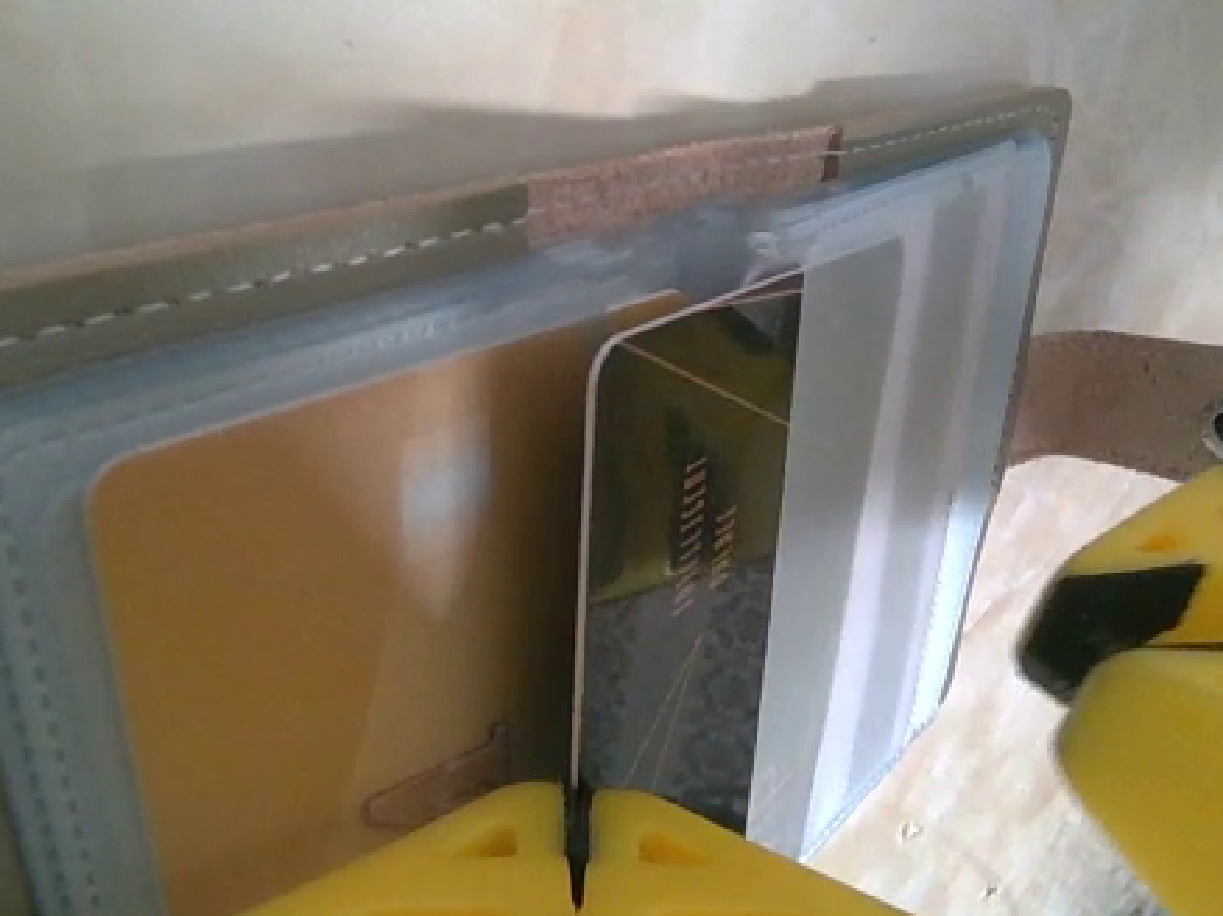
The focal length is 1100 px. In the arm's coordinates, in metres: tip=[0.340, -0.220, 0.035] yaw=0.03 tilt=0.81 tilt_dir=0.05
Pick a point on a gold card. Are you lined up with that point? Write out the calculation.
Gold card: at (308, 607)
Going straight down, the gripper lands at: (506, 795)
Error right in the picture ≈ -0.016 m
Error up in the picture ≈ 0.027 m
Picture right, in the arm's axes = (cos(yaw), sin(yaw)) = (cos(0.03), sin(0.03)) = (1.000, 0.030)
Picture up, in the arm's axes = (-sin(yaw), cos(yaw)) = (-0.030, 1.000)
Move = error right × picture right + error up × picture up = -0.016 × (1.000, 0.030) + 0.027 × (-0.030, 1.000) = (-0.017, 0.027) m
New position = tip + move = (0.340, -0.220) + (-0.017, 0.027) = (0.323, -0.193) m
Length of the move = √((-0.017)² + 0.027²) = 0.032 m
Lined up (within 0.02 m)? 0.032 ≥ 0.02, so no
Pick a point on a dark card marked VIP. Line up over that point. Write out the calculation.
Dark card marked VIP: at (674, 579)
Going straight down, the gripper lands at: (506, 795)
Error right in the picture ≈ 0.017 m
Error up in the picture ≈ 0.019 m
Picture right, in the arm's axes = (cos(yaw), sin(yaw)) = (cos(0.03), sin(0.03)) = (1.000, 0.030)
Picture up, in the arm's axes = (-sin(yaw), cos(yaw)) = (-0.030, 1.000)
Move = error right × picture right + error up × picture up = 0.017 × (1.000, 0.030) + 0.019 × (-0.030, 1.000) = (0.016, 0.020) m
New position = tip + move = (0.340, -0.220) + (0.016, 0.020) = (0.356, -0.200) m
Length of the move = √(0.016² + 0.020²) = 0.026 m
Already lined up (within 0.02 m)? 0.026 ≥ 0.02, so no
